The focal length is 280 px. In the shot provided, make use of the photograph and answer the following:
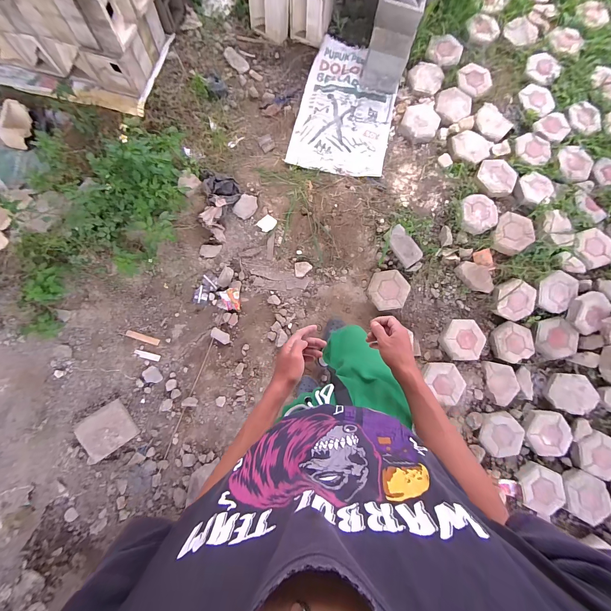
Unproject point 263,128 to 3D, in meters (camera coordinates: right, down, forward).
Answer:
(-0.234, -0.984, 1.565)

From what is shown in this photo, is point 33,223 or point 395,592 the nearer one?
point 395,592

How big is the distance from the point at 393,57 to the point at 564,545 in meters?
1.893

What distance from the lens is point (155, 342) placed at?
1.426 meters

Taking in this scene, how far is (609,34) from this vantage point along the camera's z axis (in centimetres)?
154.5

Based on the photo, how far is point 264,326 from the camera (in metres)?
1.478

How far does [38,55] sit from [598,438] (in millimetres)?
3308

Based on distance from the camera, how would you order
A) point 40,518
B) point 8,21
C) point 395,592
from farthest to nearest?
1. point 8,21
2. point 40,518
3. point 395,592

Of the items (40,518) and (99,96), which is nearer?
(40,518)

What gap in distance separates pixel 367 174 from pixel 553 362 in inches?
53.66

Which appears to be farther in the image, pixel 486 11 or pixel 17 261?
pixel 486 11

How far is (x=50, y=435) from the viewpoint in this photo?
1189 mm

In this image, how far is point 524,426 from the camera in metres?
1.369

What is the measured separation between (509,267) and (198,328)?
1.607m

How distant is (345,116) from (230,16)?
2.896 ft

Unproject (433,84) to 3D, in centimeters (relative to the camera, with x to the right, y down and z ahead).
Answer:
(70.0, -121.3, 154.6)

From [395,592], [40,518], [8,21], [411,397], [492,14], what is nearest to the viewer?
[395,592]

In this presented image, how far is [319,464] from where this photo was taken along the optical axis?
340 millimetres

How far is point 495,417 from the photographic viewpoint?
53.40 inches

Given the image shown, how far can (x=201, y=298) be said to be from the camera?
4.879ft

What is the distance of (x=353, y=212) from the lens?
147.4 cm

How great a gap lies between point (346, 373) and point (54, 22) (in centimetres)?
187.4

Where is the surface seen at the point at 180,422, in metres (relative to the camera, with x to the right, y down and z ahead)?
(-0.603, 0.566, 1.359)
